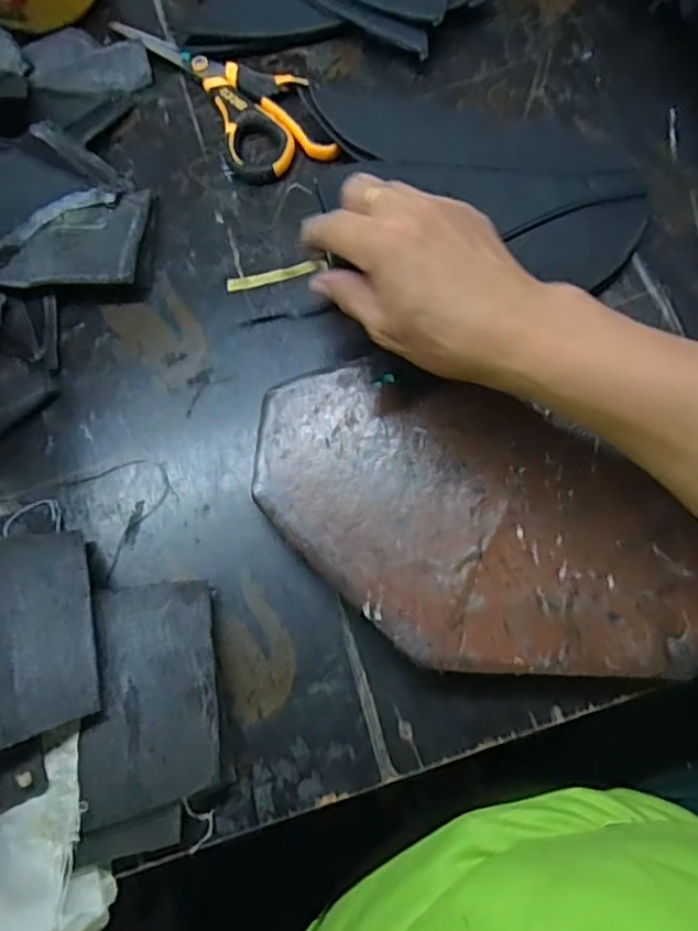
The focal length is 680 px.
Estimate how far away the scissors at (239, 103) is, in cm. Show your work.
Opposite edges: (110, 23), (340, 154)
Real size across the line of sight ≈ 18.5 cm
Size in the image = √((340 - 110)² + (154 - 23)²) = 265 px
Distance from the camera = focal length · real size / size in the image = 680 · 18.5 / 265 = 47.5 cm
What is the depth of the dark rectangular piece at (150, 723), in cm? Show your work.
Opposite edges: (140, 586), (150, 813)
Real size across the line of sight ≈ 11.3 cm
Size in the image = √((150 - 140)² + (813 - 586)²) = 227 px
Distance from the camera = focal length · real size / size in the image = 680 · 11.3 / 227 = 33.9 cm
